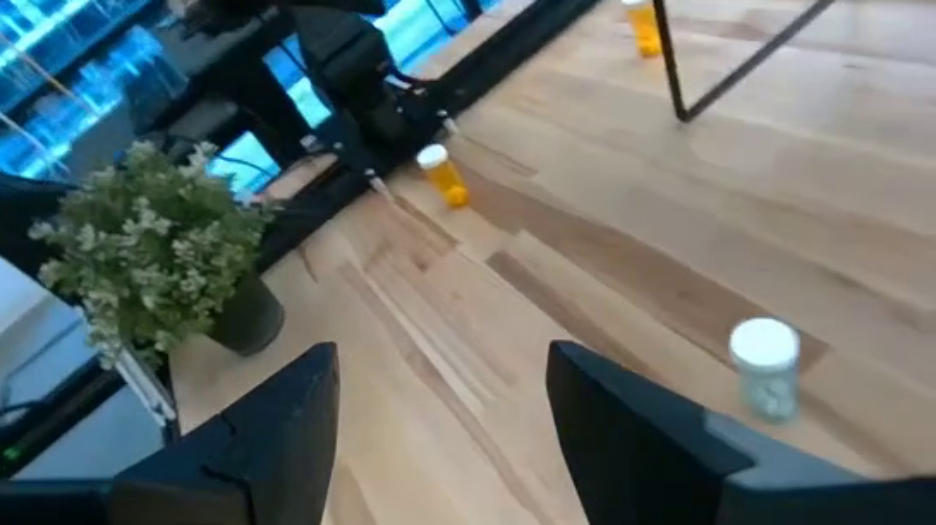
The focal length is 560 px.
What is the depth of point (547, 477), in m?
0.328
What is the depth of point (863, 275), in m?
0.315
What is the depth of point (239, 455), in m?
0.063
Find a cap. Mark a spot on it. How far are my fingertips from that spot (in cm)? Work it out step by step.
Where the fingertips would meet: at (453, 362), depth ≈ 10.9 cm
Cap: at (763, 343), depth ≈ 25.6 cm
Forward = object depth - fingertip depth = 25.6 - 10.9 = 14.7 cm
Right of the fingertips ≈ 15.8 cm
Down from the fingertips ≈ 1.7 cm
Straight-line distance = √(forward² + right² + down²) = √(14.7² + 15.8² + 1.7²) = 21.6 cm
